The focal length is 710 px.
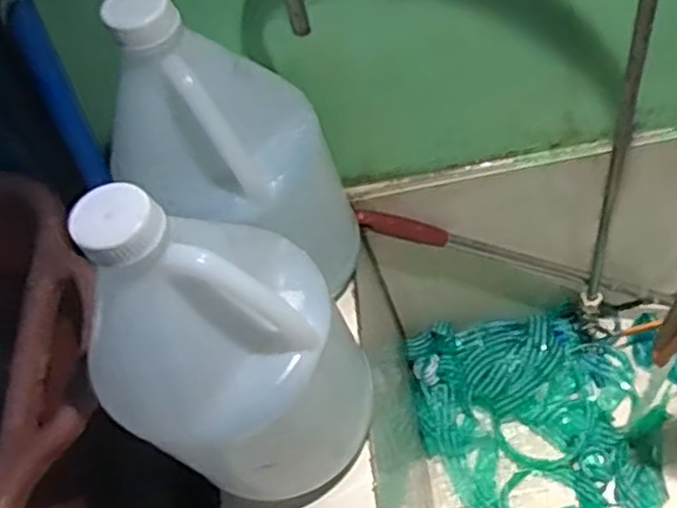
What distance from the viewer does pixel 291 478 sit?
0.558 meters

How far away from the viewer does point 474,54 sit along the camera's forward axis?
62.1 cm

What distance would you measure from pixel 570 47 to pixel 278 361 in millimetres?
375

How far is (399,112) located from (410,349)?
0.400 metres

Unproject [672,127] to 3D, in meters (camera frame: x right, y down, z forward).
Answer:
(0.344, -0.133, 0.684)

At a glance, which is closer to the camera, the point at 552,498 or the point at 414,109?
the point at 414,109

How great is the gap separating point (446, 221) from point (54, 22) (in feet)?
1.658

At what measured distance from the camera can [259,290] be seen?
416 mm

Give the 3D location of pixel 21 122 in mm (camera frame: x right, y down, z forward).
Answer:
(-239, -102, 634)

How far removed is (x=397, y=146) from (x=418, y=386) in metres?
0.390

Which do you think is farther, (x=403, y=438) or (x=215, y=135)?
(x=403, y=438)

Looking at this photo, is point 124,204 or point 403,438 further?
point 403,438

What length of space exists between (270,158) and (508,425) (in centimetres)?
57.5

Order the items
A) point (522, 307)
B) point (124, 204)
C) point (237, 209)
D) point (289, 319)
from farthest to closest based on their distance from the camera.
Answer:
1. point (522, 307)
2. point (237, 209)
3. point (289, 319)
4. point (124, 204)

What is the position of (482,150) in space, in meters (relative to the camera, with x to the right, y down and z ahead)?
(0.146, -0.104, 0.703)

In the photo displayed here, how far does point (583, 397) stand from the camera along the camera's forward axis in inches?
35.54

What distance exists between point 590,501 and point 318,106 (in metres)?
0.596

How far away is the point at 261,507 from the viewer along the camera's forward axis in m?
0.592

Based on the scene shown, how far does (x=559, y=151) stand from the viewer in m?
0.705

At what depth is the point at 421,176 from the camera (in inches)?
28.40

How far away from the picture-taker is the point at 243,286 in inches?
16.07

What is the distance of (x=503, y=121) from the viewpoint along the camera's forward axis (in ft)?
2.232

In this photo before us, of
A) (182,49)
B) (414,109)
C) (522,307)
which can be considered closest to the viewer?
(182,49)
